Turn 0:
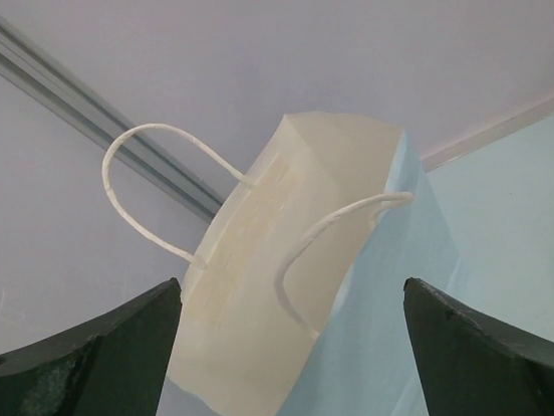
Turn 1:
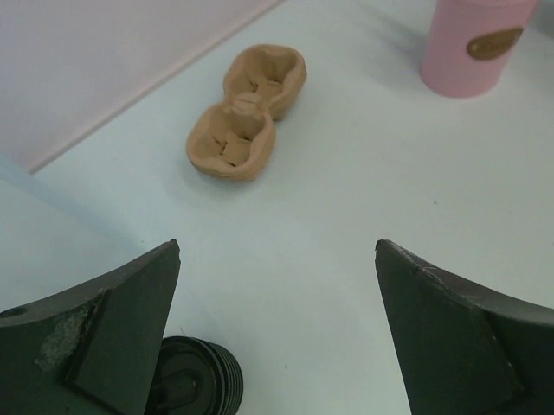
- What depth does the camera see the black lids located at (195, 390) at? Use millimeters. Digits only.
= 301
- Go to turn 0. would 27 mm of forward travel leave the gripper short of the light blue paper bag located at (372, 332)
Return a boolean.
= True
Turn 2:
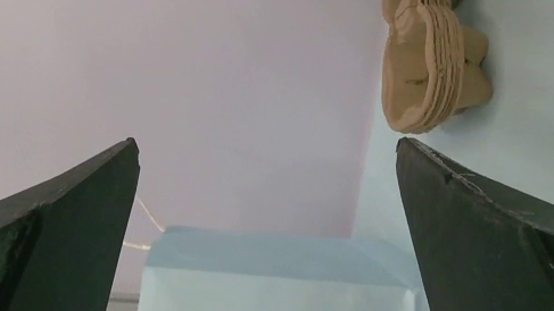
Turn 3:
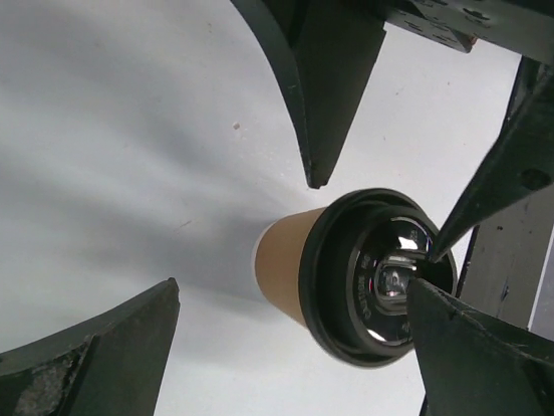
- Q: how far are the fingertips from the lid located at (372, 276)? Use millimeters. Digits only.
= 47
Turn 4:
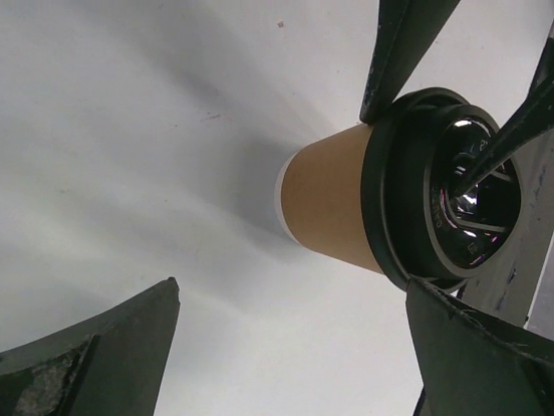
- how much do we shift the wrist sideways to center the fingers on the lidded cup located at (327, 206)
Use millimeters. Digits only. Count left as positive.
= -17
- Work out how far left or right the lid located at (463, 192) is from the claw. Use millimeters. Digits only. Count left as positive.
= -71
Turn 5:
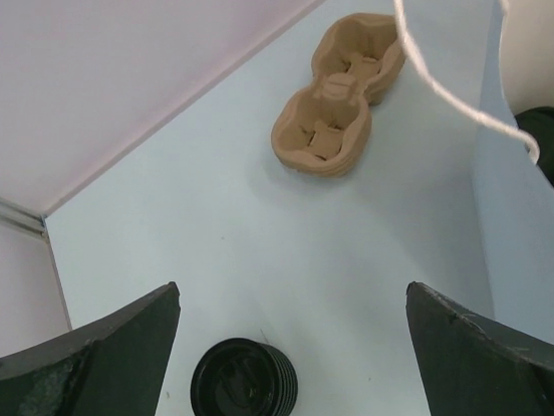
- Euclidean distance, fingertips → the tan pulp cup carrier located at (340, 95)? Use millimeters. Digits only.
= 353
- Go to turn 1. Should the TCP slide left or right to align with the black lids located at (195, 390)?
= left
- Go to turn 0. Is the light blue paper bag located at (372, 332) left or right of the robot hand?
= right
